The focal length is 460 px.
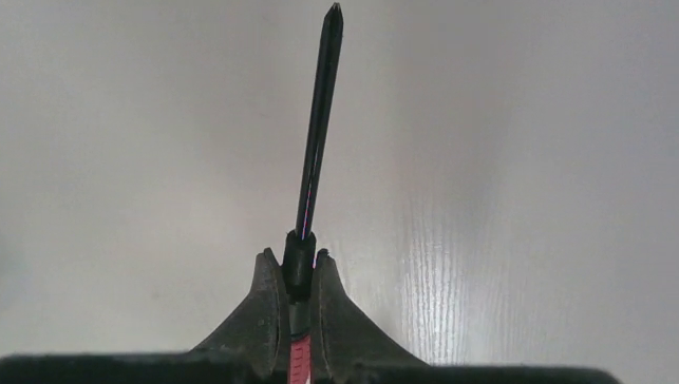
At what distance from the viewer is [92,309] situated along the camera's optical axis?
32.9 centimetres

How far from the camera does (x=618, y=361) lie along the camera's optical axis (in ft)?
1.254

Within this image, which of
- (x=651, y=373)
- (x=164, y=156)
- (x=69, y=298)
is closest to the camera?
(x=164, y=156)

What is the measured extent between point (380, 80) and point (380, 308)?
0.175m

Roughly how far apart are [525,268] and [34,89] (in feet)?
1.047

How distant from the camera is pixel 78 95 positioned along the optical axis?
0.233 meters

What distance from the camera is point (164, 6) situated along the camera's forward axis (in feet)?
0.692

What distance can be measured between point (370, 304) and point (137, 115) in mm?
204

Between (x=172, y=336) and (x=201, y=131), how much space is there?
0.188 meters

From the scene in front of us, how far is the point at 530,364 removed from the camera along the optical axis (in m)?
0.034

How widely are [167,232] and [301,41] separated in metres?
0.151

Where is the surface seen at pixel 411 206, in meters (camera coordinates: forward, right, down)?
(0.284, 0.043, 0.009)

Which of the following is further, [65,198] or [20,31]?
[65,198]

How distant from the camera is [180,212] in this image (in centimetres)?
28.0

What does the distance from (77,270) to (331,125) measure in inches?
8.25

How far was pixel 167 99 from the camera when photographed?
23.7cm

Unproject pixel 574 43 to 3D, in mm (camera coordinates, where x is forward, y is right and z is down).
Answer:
(232, 114, -72)

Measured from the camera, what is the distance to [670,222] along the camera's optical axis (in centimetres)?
30.0

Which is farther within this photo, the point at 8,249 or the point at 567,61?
the point at 8,249

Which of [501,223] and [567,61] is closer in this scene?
[567,61]

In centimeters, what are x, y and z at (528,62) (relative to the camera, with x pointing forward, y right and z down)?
(23.6, 9.4, -6.4)

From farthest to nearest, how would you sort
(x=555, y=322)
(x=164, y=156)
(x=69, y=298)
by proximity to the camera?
(x=555, y=322), (x=69, y=298), (x=164, y=156)

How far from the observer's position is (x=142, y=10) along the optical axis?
0.692 ft
